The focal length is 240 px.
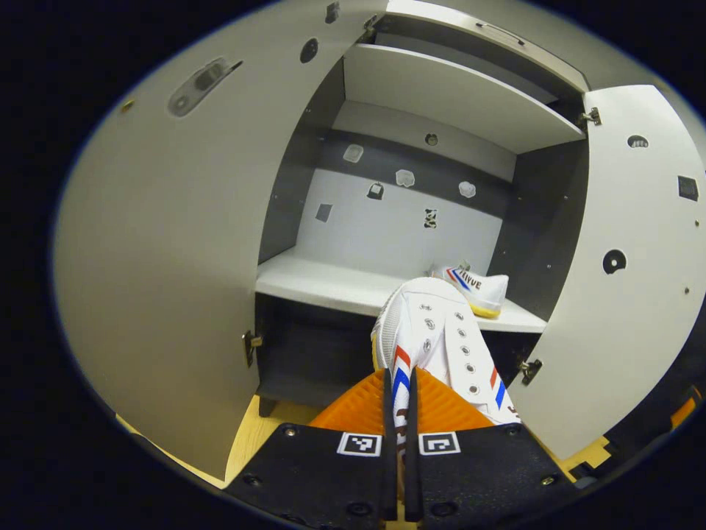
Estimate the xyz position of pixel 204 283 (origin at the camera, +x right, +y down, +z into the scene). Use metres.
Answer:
(-0.123, 0.016, 0.164)

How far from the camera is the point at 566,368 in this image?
0.211 meters

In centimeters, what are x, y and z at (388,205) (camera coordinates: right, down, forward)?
(8.1, -16.3, 53.9)

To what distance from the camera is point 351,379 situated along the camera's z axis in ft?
1.200

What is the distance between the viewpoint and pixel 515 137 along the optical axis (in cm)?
39.7

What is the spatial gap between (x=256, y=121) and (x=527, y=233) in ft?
1.796

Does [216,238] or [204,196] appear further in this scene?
[216,238]

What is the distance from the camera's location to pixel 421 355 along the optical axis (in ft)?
0.458

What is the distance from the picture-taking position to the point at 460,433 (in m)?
0.057

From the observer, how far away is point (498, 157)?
19.23 inches

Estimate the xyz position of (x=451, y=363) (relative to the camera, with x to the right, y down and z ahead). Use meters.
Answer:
(0.062, 0.074, 0.132)

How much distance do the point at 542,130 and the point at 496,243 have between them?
37.2 centimetres

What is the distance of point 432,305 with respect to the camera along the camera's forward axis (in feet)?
0.581

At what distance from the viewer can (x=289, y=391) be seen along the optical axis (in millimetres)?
307

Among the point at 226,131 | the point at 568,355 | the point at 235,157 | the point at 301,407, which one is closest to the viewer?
the point at 226,131

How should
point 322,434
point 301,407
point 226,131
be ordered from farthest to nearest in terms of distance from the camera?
point 301,407, point 226,131, point 322,434

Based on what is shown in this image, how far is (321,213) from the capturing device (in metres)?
0.546

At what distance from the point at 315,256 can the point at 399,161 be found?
1.074 ft

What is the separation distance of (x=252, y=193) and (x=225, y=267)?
8.5 cm

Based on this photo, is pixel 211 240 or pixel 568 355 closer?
pixel 211 240

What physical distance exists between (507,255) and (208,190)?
1.956 ft

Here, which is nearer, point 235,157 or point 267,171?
point 235,157

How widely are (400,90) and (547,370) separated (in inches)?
27.20
